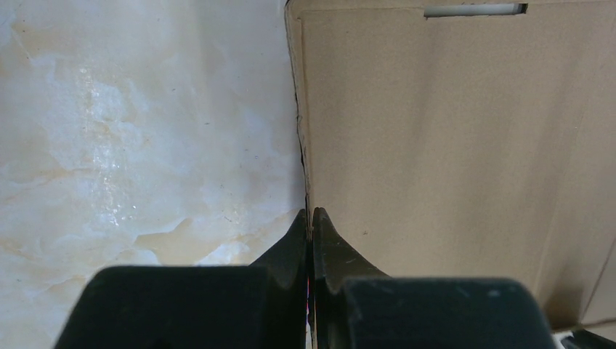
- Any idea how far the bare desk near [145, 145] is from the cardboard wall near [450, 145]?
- About 16.1 centimetres
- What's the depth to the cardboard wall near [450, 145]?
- About 17.9 centimetres
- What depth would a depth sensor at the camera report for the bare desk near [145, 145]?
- About 14.7 centimetres
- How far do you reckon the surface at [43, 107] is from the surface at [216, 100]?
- About 7.1 centimetres
